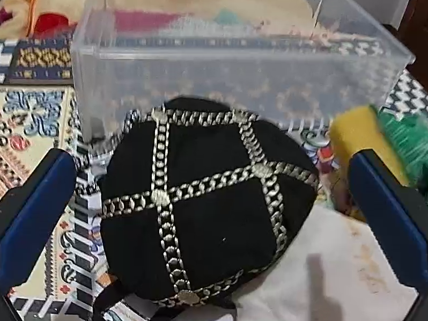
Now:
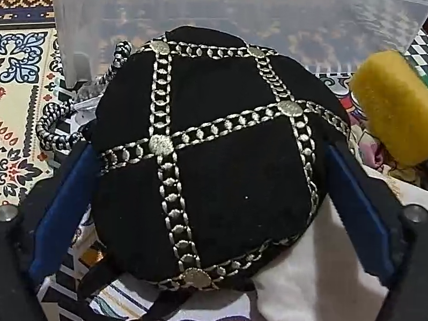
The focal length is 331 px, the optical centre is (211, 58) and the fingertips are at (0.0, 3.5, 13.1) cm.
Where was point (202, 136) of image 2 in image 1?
[192, 191]
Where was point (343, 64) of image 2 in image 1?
[326, 116]
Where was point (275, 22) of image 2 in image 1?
[266, 81]
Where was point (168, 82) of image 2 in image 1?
[166, 147]
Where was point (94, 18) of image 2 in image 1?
[107, 83]
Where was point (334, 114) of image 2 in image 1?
[304, 169]
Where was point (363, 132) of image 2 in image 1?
[337, 179]
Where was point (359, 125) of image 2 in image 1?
[331, 174]
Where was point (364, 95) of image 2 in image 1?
[340, 146]
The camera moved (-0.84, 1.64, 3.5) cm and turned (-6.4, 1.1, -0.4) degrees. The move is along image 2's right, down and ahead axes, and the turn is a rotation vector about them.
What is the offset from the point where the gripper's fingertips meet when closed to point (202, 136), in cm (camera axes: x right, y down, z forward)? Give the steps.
In image 1: (192, 191)
Lens distortion: too large to triangulate
Depth: about 10.8 cm
Right of the camera = (x - centre x) * depth / focal length = (202 - 211) * 10.8 / 331 = -0.3 cm
Down from the camera = (y - centre y) * depth / focal length = (136 - 58) * 10.8 / 331 = 2.5 cm
From the fingertips = (right, down, depth) - fingertips = (-0.3, 2.5, 10.8) - (0.0, 3.5, 13.1) = (-0.3, -1.0, -2.3) cm
Between the fingers? maybe
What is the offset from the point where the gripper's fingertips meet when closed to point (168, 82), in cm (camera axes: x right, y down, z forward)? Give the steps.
In image 1: (166, 147)
Lens distortion: too large to triangulate
Depth: about 12.7 cm
Right of the camera = (x - centre x) * depth / focal length = (168 - 211) * 12.7 / 331 = -1.6 cm
Down from the camera = (y - centre y) * depth / focal length = (82 - 58) * 12.7 / 331 = 0.9 cm
From the fingertips = (right, down, depth) - fingertips = (-1.6, 0.9, 12.7) - (0.0, 3.5, 13.1) = (-1.6, -2.6, -0.4) cm
Between the fingers? no
